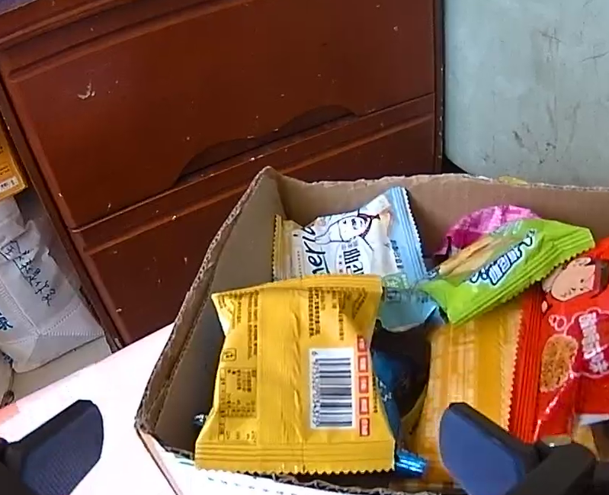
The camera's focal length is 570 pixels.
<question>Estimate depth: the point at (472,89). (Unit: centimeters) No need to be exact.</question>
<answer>59 cm</answer>
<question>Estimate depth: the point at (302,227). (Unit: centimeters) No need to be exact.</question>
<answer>33 cm</answer>
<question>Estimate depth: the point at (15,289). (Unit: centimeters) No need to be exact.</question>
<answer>63 cm</answer>
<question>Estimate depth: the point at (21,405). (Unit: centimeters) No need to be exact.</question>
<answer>30 cm</answer>
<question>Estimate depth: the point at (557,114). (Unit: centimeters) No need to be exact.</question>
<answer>49 cm</answer>
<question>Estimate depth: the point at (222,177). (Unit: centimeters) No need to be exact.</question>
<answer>55 cm</answer>
